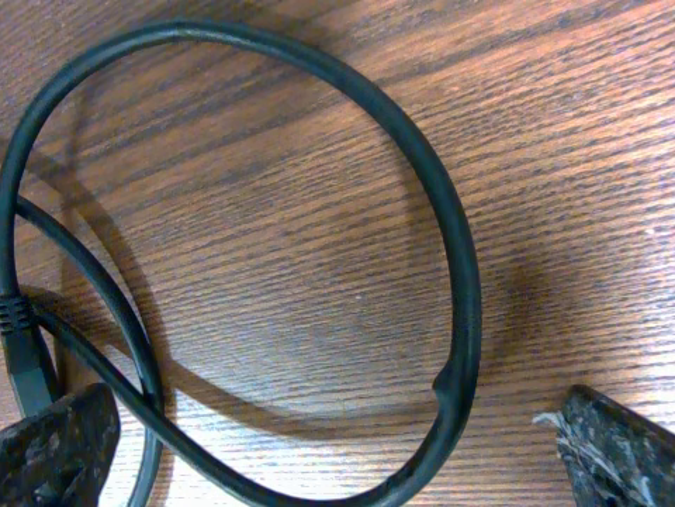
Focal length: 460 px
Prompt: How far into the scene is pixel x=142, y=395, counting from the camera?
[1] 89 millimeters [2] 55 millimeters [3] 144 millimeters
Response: [3] 144 millimeters

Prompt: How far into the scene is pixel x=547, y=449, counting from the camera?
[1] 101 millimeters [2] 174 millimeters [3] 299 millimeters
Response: [1] 101 millimeters

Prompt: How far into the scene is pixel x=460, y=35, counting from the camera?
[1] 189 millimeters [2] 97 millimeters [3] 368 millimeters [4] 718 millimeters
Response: [2] 97 millimeters

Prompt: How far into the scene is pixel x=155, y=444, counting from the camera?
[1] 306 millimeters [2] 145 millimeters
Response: [2] 145 millimeters

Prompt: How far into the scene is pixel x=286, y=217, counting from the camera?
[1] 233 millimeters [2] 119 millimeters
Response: [2] 119 millimeters

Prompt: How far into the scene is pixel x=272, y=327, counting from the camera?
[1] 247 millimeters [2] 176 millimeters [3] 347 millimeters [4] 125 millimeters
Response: [4] 125 millimeters

